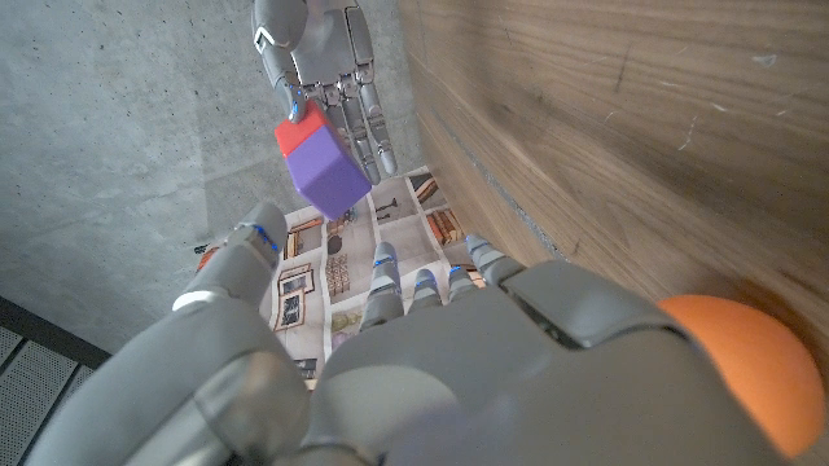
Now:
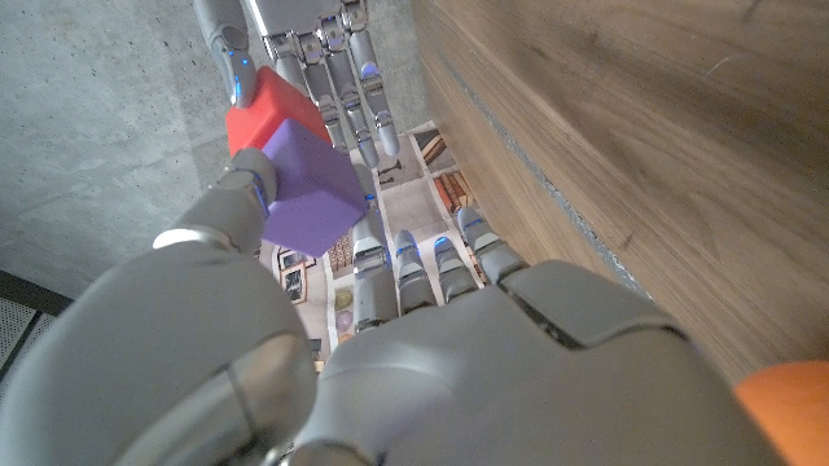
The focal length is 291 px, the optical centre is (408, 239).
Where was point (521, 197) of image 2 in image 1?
[500, 224]
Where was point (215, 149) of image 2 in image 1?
[226, 184]
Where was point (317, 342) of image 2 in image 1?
[312, 361]
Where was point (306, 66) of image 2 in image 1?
[327, 107]
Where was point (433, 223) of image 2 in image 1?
[425, 253]
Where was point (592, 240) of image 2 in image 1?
[554, 252]
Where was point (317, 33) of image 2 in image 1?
[337, 84]
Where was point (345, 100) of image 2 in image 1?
[355, 132]
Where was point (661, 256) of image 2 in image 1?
[598, 255]
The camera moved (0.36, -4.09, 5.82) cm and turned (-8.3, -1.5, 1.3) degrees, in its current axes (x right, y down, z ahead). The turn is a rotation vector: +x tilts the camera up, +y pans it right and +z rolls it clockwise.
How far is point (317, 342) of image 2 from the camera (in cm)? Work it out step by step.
In image 1: (312, 361)
Lens distortion: small, but non-square pixels can throw off triangulation
Depth ≈ 57.7 cm
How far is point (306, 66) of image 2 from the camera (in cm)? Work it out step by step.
In image 1: (327, 107)
Lens distortion: small, but non-square pixels can throw off triangulation
Depth ≈ 23.4 cm
